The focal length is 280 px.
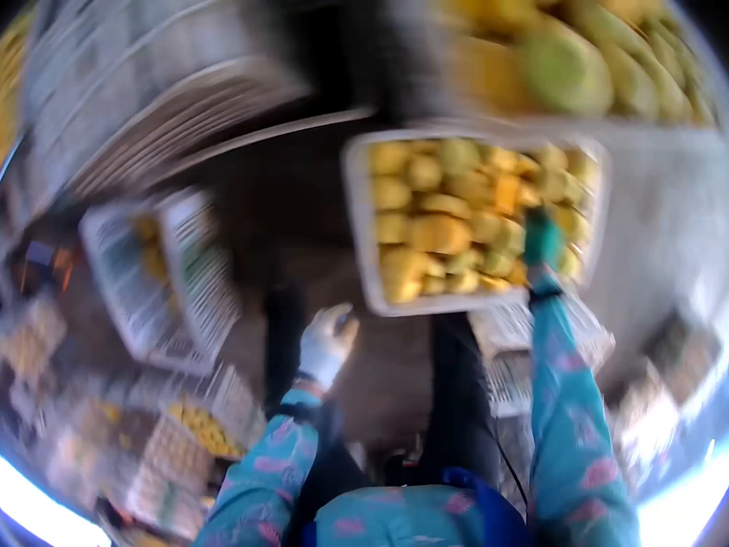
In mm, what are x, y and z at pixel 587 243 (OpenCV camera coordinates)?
(509, -71, 484)

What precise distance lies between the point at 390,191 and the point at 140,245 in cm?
79.8

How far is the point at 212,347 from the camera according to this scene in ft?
2.42

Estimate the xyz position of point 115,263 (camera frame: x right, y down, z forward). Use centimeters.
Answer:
(-77.1, -3.8, 61.0)

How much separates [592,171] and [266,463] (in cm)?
76.9

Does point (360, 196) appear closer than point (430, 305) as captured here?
Yes

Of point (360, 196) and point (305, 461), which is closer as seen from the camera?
point (305, 461)

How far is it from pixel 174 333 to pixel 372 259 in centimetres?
78.3

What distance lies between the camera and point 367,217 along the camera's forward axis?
473 millimetres

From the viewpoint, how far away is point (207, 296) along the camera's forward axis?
27.61 inches

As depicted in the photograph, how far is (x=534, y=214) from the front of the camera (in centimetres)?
37.9

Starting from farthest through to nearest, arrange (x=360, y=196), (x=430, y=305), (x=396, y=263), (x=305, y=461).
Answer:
(x=430, y=305) → (x=396, y=263) → (x=360, y=196) → (x=305, y=461)

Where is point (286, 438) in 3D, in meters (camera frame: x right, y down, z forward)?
(-0.105, 0.226, 0.324)

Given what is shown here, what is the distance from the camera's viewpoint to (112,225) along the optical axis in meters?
0.57

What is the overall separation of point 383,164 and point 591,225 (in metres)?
0.48

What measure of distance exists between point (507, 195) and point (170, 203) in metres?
0.71

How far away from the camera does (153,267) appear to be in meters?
0.75

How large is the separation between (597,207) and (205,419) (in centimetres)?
146.3

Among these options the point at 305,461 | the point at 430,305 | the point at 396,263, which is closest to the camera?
the point at 305,461

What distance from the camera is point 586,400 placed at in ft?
0.73

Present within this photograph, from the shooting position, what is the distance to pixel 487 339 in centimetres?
67.0

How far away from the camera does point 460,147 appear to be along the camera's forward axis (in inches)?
16.13
